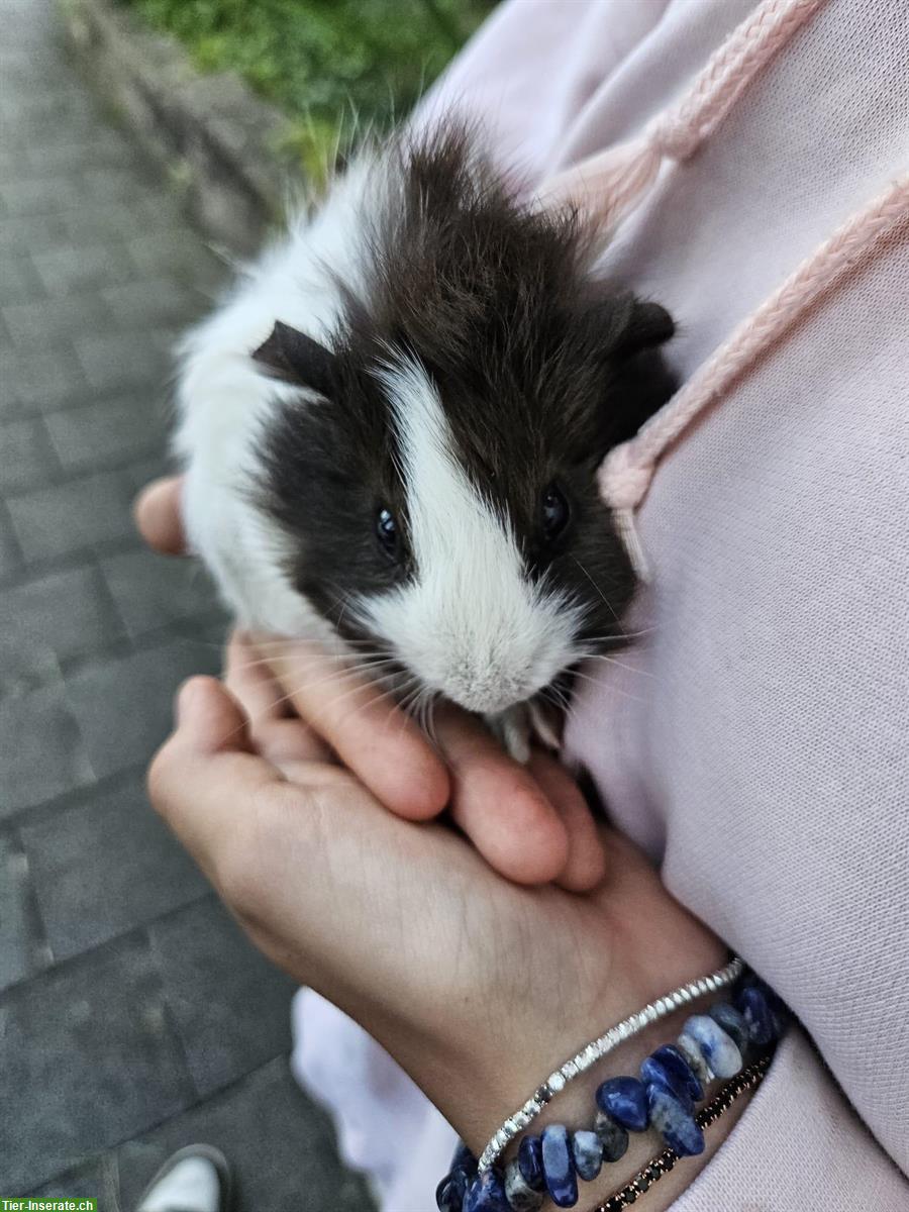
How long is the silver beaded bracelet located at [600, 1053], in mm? I'd put the silver beaded bracelet located at [600, 1053] at 53 mm.
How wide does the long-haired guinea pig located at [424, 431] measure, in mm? I'd put it at 91 mm.
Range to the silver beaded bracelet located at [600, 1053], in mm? It's about 202 mm away.
